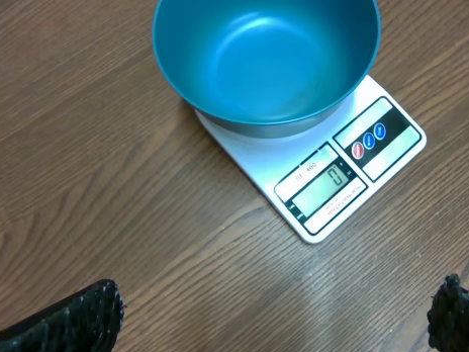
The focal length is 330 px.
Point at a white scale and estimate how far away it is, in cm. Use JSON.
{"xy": [317, 170], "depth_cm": 29.1}
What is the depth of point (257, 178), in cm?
28.8
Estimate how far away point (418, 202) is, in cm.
30.2
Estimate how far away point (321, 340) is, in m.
0.270
